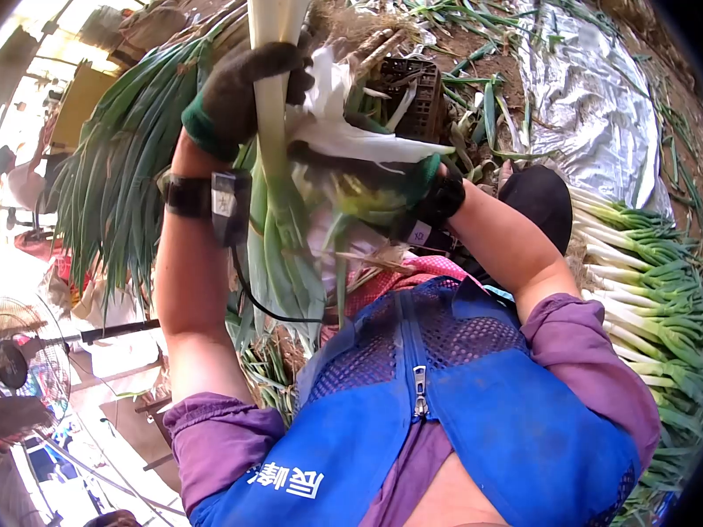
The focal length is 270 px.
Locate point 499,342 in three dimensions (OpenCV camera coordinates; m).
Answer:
(0.138, 0.071, 0.215)

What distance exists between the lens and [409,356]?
216 mm

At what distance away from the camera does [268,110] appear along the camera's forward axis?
0.20 metres

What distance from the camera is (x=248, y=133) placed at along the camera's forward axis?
0.715 feet

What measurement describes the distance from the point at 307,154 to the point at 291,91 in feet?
0.22

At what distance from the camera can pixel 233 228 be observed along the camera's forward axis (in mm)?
220

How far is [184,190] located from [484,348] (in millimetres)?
301

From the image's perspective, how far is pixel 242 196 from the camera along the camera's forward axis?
8.11 inches

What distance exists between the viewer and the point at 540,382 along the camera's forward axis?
0.15 m

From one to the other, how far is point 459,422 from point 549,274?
20.0 cm

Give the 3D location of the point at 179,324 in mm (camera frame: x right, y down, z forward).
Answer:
(-177, 62, 233)

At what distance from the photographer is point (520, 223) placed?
253 mm

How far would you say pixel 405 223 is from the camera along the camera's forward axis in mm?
283

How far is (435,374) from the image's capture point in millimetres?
196

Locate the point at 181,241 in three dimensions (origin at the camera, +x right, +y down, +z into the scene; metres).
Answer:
(-0.158, -0.021, 0.217)

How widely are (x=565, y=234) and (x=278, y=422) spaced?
0.51m
